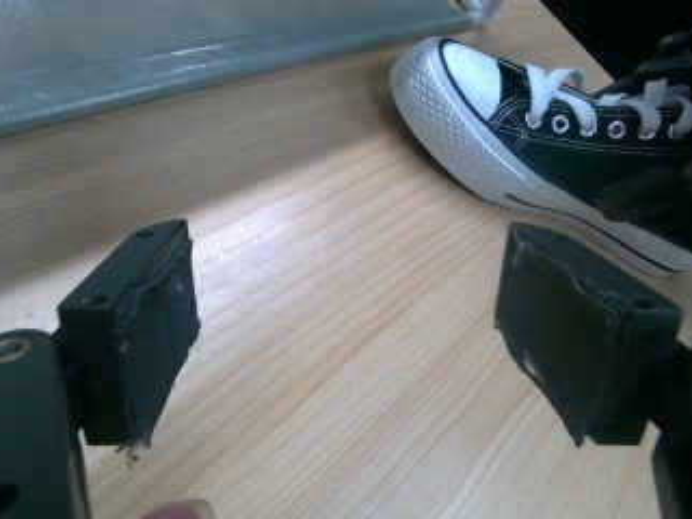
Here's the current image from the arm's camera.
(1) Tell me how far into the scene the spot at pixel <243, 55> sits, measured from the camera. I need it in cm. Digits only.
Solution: 24.2
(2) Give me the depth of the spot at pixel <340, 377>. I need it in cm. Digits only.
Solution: 18.7
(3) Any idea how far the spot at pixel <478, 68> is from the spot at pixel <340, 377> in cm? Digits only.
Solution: 18.4
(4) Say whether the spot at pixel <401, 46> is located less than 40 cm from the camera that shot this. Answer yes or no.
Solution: yes
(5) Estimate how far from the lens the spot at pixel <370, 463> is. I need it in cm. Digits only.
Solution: 17.6
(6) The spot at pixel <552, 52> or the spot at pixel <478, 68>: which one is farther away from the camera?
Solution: spot at pixel <552, 52>
